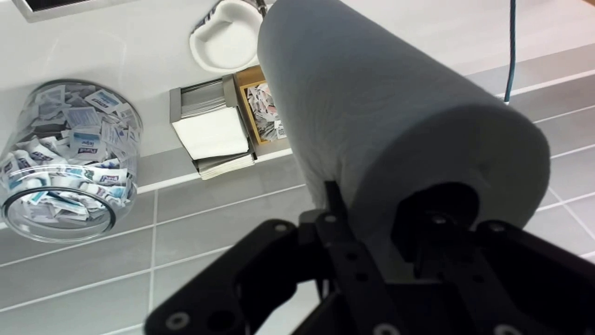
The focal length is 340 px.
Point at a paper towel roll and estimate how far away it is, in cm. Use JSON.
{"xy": [397, 129], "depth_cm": 12.3}
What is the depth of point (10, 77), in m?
0.636
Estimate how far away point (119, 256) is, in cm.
70.2
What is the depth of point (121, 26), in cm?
61.8
